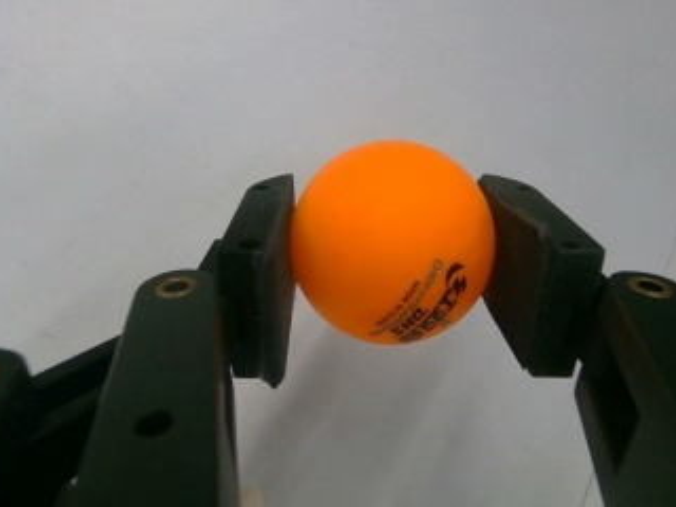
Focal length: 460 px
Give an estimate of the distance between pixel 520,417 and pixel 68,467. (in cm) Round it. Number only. 13
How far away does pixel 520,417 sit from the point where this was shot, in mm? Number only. 146
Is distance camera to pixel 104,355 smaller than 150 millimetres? yes
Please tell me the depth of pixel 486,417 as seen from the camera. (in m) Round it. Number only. 0.14
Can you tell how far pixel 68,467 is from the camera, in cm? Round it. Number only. 7
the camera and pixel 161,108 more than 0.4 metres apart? no
